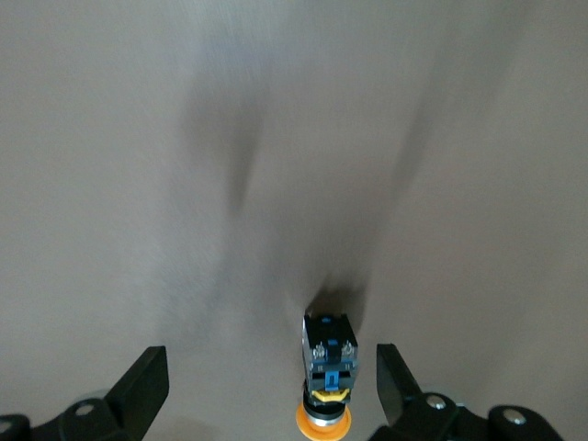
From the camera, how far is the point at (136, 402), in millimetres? 119 mm
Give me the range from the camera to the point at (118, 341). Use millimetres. 230 mm
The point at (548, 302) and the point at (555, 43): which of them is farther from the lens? The point at (548, 302)
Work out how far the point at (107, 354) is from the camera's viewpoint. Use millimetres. 234 mm
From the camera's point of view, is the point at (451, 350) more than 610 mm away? No
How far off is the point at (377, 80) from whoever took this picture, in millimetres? 185 mm
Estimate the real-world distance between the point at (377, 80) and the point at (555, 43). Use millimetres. 97 mm
